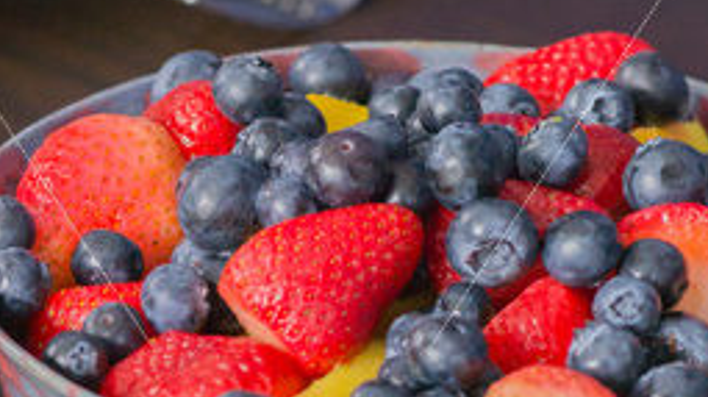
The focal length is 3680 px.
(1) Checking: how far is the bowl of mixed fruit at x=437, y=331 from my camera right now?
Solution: 645 mm
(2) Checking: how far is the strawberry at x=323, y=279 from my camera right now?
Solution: 659 mm
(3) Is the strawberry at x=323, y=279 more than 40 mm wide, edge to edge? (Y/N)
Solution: N
